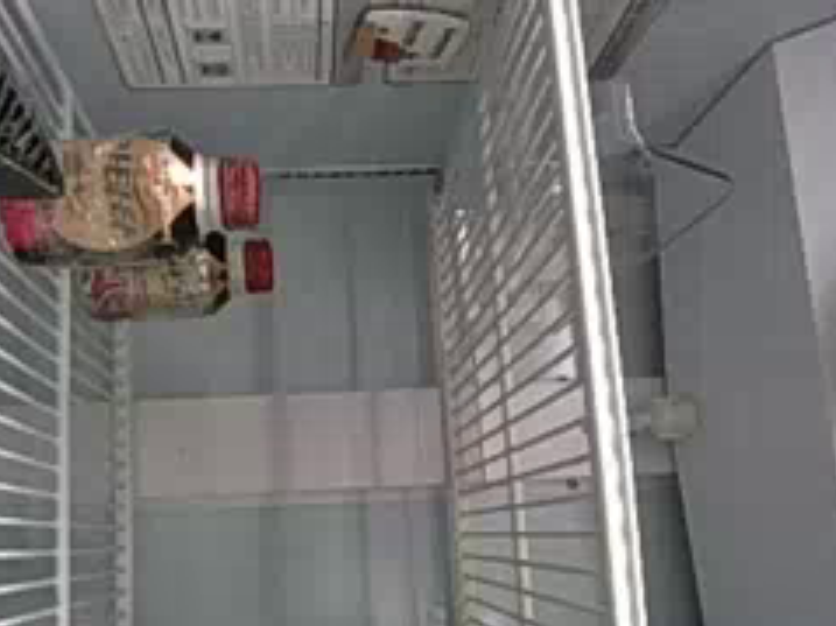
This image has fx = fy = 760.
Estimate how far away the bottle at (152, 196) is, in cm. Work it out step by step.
Physical span ≈ 12.8 cm
Endpoints: (0, 208), (262, 188)
Span in pixels = sqrt((262 - 0)^2 + (208 - 188)^2) = 263 px
Distance = focal length * physical span / span in pixels = 760 * 12.8 / 263 = 37.0 cm
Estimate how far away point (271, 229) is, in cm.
68.7
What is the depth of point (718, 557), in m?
0.595
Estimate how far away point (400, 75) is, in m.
0.529
